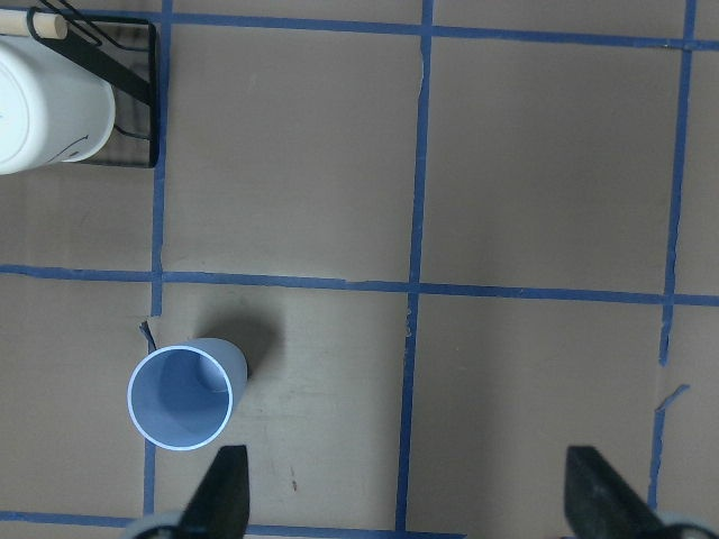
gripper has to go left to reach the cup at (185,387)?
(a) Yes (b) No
(a)
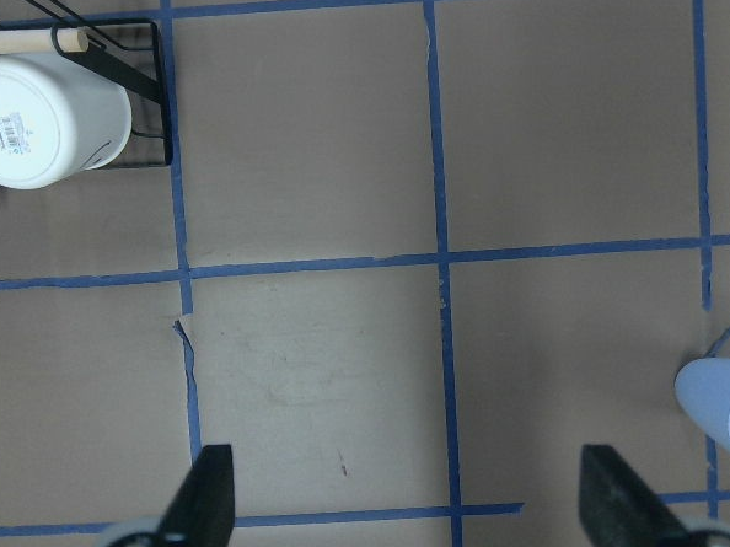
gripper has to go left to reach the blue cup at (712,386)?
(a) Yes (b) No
(b)
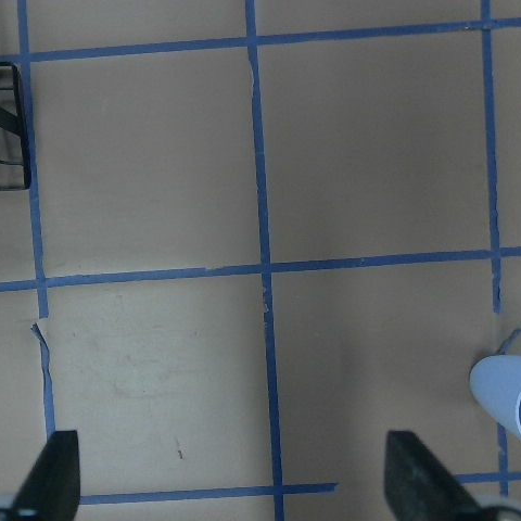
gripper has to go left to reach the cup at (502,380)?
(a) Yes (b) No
(b)
